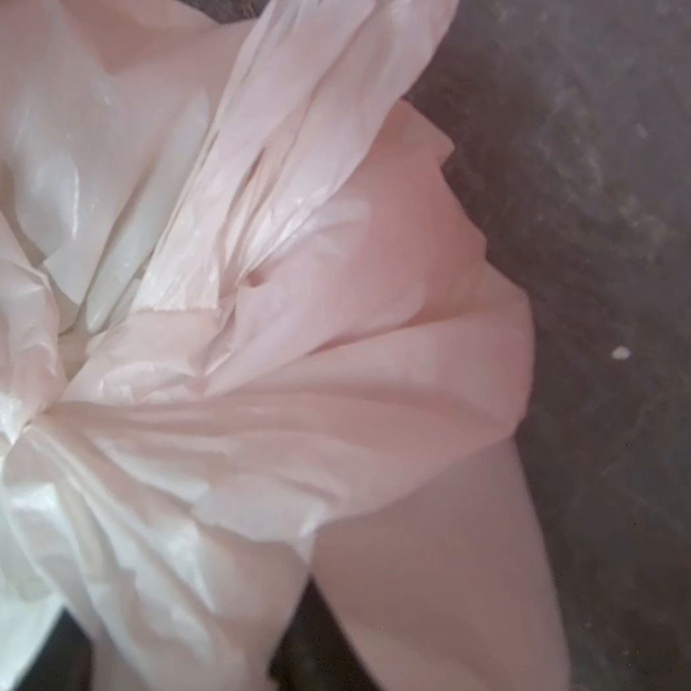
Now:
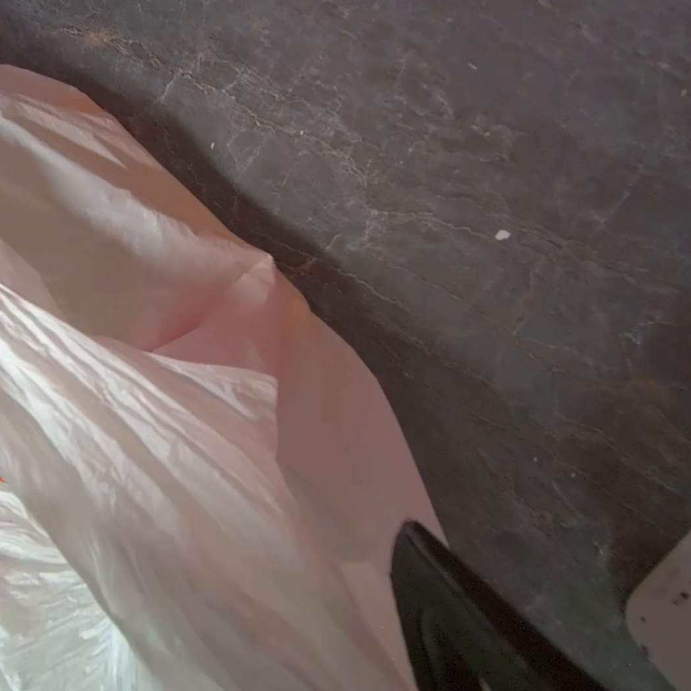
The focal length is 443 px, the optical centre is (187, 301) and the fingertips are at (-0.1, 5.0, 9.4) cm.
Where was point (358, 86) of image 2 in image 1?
[496, 117]
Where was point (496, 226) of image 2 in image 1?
[616, 340]
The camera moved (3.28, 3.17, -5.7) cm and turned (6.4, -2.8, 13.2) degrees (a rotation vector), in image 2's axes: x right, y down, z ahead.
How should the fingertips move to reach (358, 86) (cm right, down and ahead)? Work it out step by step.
Same point in image 1: (496, 117)
Lens distortion: small
Without the rotation = (496, 117) rotated by (-6.4, 2.8, -13.2) degrees = (469, 101)
Parallax in x = 469 − 358 = 111 px
Pixels from centre = 469 − 187 = 282 px
Depth = (focal length × move right − pixels from centre × move ahead) ÷ parallax = (443 × 3.28 − 282 × (-5.7)) ÷ 111 = (1453.04 − (-1607.4)) ÷ 111 = 3060.44 ÷ 111 = 27.6 cm
Right of the camera ≈ 10.7 cm
Down from the camera ≈ -12.6 cm
From the fingertips = (right, down, depth) − fingertips = (10.7, -12.6, 27.6) − (-0.1, 5.0, 9.4) = (10.8, -17.6, 18.2) cm
Between the fingers? no
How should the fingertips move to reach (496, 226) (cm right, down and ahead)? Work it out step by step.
Same point in image 1: (616, 340)
Lens distortion: small
Without the rotation = (616, 340) rotated by (-6.4, 2.8, -13.2) degrees = (665, 285)
Parallax in x = 665 − 496 = 169 px
Pixels from centre = 665 − 187 = 478 px
Depth = (focal length × move right − pixels from centre × move ahead) ÷ parallax = (443 × 3.28 − 478 × (-5.7)) ÷ 169 = (1453.04 − (-2724.6)) ÷ 169 = 4177.64 ÷ 169 = 24.7 cm
Right of the camera ≈ 17.3 cm
Down from the camera ≈ -3.9 cm
From the fingertips = (right, down, depth) − fingertips = (17.3, -3.9, 24.7) − (-0.1, 5.0, 9.4) = (17.4, -8.9, 15.3) cm
Between the fingers? no
